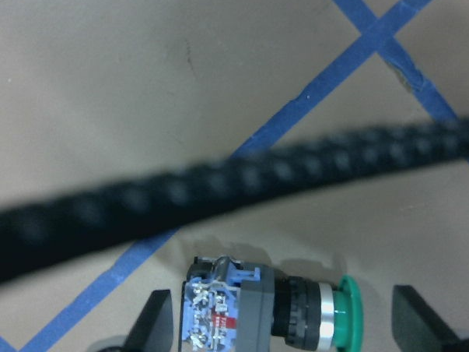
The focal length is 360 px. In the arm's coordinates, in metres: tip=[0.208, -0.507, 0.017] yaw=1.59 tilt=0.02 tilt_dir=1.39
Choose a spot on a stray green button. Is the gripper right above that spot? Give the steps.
Stray green button: pixel (264, 321)
Spot straight below the gripper: (278, 293)
Gap right in the image ≈ -0.007 m
Gap up in the image ≈ -0.008 m
Image right, in the arm's axes = (cos(yaw), sin(yaw)) = (cos(1.59), sin(1.59)) = (-0.019, 1.000)
Image up, in the arm's axes = (-sin(yaw), cos(yaw)) = (-1.000, -0.019)
Move = gap right * image right + gap up * image up = -0.007 * (-0.019, 1.000) + (-0.008) * (-1.000, -0.019) = (0.008, -0.007) m
New position = tip + move = (0.208, -0.507) + (0.008, -0.007) = (0.216, -0.514) m
Distance to move = sqrt(0.008^2 + (-0.007)^2) = 0.011 m
Lined up (within 0.02 m)? 0.011 < 0.02, so yes
